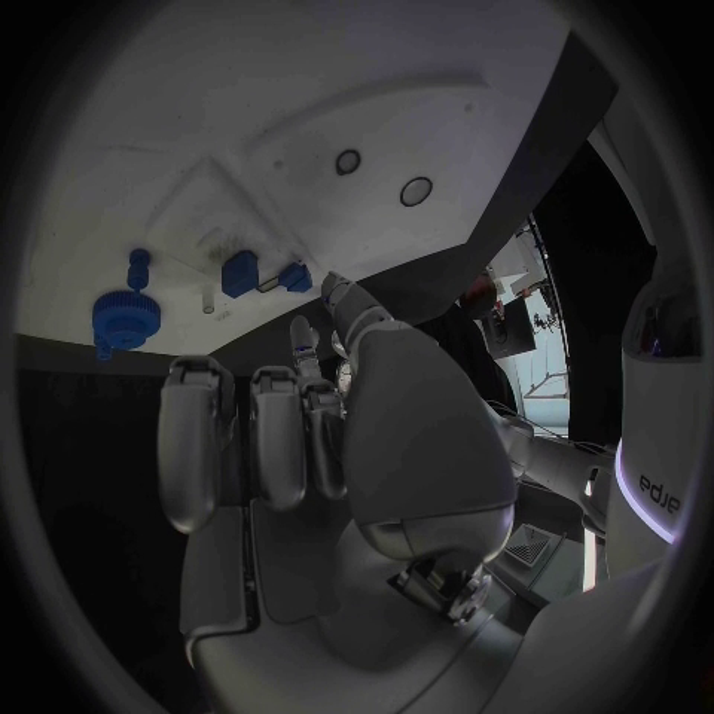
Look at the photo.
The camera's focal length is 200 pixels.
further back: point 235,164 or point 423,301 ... point 423,301
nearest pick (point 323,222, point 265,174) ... point 265,174
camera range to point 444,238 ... 18.2 cm
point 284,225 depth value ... 11.0 cm
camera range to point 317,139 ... 6.7 cm
